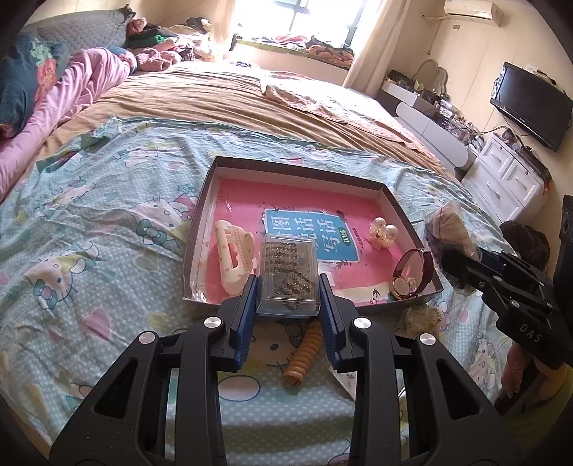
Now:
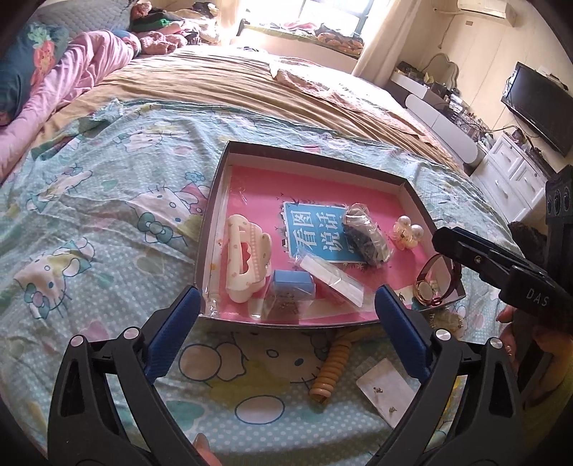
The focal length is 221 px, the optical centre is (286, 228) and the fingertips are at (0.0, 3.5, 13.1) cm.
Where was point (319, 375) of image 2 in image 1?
[292, 359]
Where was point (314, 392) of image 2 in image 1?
[287, 374]
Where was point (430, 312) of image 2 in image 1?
[404, 305]
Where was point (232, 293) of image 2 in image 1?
[226, 285]
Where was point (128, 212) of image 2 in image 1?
[128, 219]
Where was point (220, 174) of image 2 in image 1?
[207, 186]
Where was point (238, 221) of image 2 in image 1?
[223, 226]
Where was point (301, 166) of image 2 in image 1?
[283, 177]
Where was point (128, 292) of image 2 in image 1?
[127, 285]
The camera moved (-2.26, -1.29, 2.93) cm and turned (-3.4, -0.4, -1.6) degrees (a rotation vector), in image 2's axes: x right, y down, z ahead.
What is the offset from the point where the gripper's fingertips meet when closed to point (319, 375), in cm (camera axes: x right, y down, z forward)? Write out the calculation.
In image 1: (292, 359)
Lens distortion: too large to triangulate
Depth ≈ 14.7 cm
Right of the camera ≈ 2.7 cm
Down from the camera ≈ 11.8 cm
From the fingertips = (right, down, depth) − fingertips = (2.7, 11.8, 14.7) − (0.0, 3.5, 13.1) = (2.7, 8.3, 1.6) cm
If I closed now, would that point be between the fingertips? no
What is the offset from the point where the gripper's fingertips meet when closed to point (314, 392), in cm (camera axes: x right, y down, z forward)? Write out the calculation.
In image 1: (287, 374)
Lens distortion: too large to triangulate
Depth ≈ 13.4 cm
Right of the camera ≈ 2.2 cm
Down from the camera ≈ 12.5 cm
From the fingertips = (right, down, depth) − fingertips = (2.2, 12.5, 13.4) − (0.0, 3.5, 13.1) = (2.2, 9.0, 0.3) cm
If I closed now, would that point be between the fingertips? no
